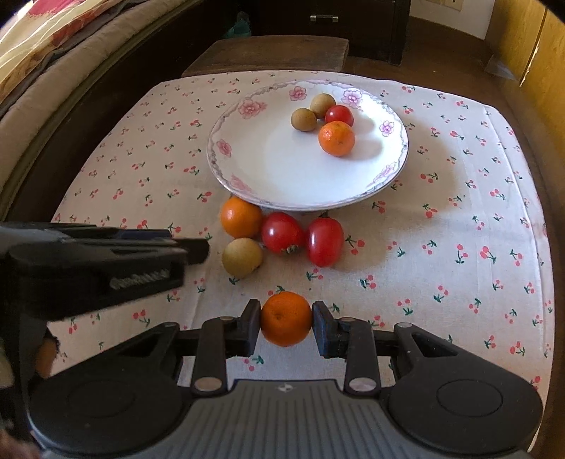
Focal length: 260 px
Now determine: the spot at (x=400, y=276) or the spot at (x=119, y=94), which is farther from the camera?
The spot at (x=119, y=94)
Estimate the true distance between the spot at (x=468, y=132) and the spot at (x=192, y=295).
34.6 cm
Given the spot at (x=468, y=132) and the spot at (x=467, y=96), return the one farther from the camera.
The spot at (x=467, y=96)
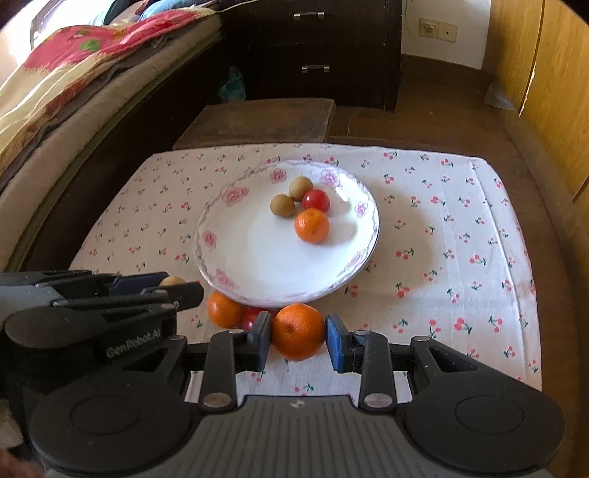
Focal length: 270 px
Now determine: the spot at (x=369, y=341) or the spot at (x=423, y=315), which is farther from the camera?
The spot at (x=423, y=315)
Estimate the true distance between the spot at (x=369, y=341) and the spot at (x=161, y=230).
31.2 cm
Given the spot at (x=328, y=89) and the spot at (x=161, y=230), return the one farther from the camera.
The spot at (x=328, y=89)
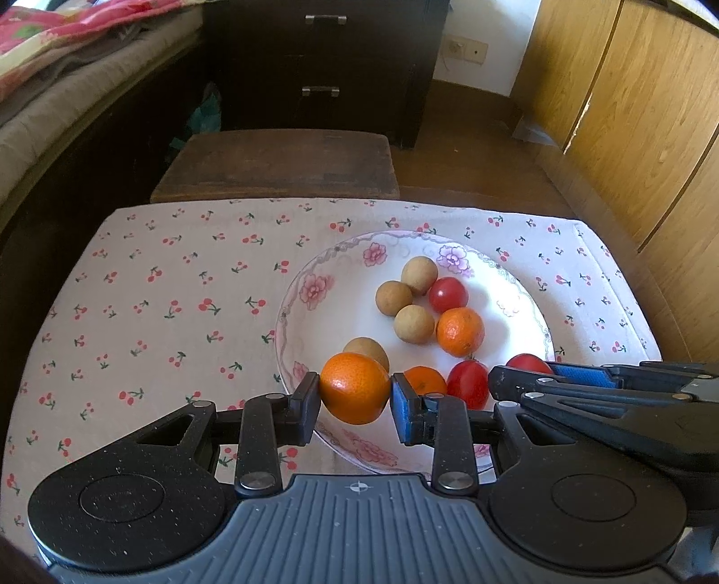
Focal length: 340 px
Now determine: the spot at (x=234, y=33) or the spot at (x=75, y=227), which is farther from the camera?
The spot at (x=234, y=33)
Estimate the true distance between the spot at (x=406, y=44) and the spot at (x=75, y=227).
77.1 cm
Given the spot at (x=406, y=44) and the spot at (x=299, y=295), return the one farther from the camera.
The spot at (x=406, y=44)
